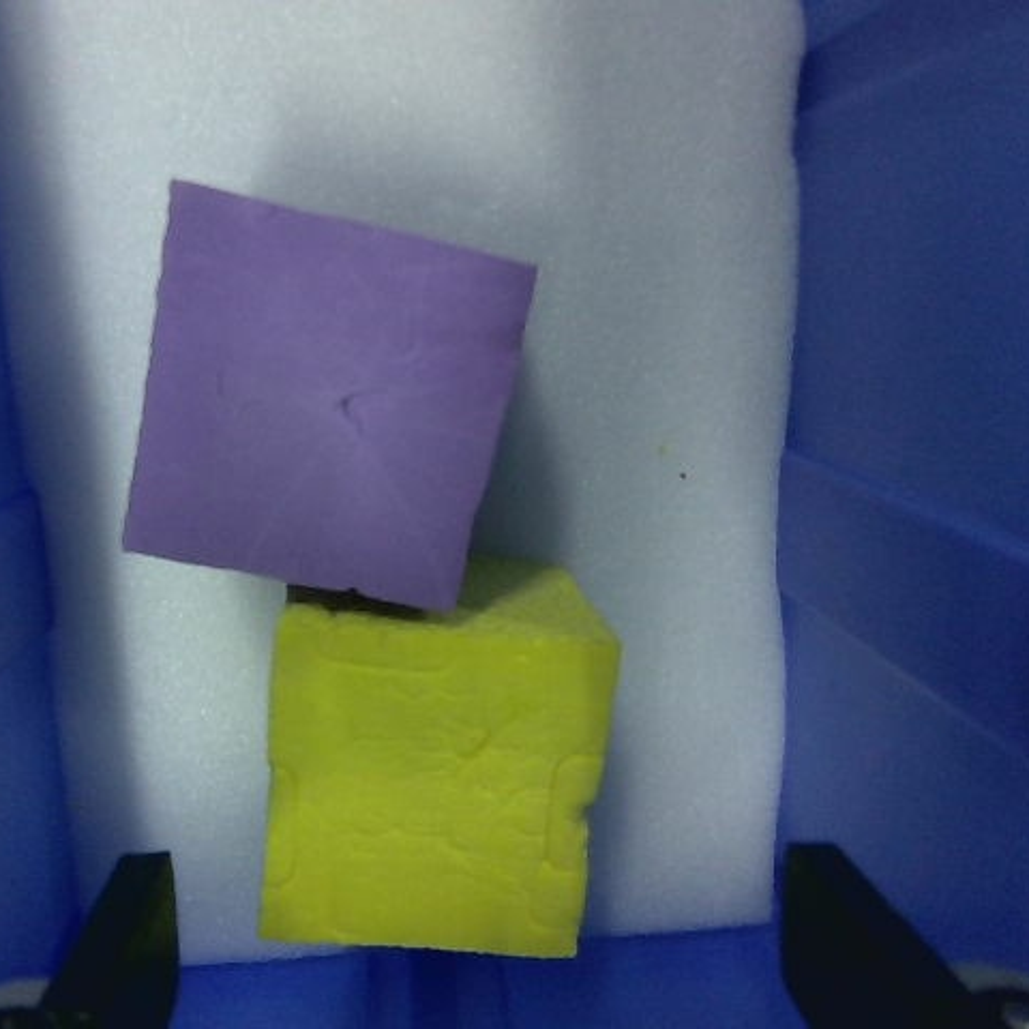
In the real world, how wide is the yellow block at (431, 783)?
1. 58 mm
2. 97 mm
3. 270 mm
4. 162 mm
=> 1
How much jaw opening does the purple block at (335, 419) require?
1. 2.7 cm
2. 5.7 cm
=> 2
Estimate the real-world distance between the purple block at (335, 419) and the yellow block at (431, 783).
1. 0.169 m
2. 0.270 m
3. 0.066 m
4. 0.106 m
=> 3
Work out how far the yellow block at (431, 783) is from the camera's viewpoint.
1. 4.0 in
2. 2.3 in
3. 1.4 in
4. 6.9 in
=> 4
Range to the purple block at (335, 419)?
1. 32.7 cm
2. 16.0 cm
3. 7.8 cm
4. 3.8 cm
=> 2
